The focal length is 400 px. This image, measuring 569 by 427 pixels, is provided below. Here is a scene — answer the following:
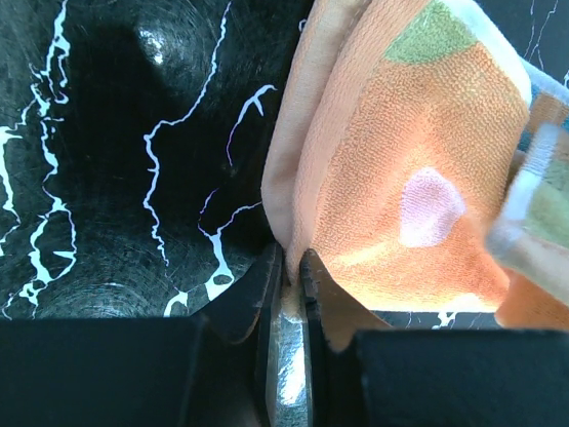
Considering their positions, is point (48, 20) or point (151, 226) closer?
point (48, 20)

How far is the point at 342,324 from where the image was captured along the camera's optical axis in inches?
3.08

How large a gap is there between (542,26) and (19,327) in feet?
0.67

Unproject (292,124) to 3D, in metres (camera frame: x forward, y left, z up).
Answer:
(0.126, -0.003, 0.028)

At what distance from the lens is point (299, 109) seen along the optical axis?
124 millimetres

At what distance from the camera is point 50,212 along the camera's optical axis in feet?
0.36

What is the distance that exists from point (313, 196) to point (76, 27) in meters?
0.08

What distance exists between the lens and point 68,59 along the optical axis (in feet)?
0.31

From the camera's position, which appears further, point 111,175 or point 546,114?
point 546,114

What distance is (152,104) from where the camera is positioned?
10.7cm

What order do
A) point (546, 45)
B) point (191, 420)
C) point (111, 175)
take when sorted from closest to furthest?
1. point (191, 420)
2. point (111, 175)
3. point (546, 45)

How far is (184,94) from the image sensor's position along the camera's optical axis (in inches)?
4.33

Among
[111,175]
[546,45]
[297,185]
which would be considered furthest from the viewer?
[546,45]

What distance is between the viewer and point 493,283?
0.20m

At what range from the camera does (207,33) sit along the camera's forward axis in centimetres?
10.5

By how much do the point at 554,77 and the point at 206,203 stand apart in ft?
0.57

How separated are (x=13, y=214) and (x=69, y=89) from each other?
0.118 ft

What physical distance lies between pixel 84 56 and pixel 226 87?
3.6cm

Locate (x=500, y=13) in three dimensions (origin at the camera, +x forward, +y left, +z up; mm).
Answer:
(149, -84, 77)

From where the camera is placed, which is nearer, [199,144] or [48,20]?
[48,20]

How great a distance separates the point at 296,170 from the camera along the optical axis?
13.4cm

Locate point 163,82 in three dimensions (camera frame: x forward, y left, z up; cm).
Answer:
(10.6, 3.2, 3.5)

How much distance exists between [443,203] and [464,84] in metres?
0.05
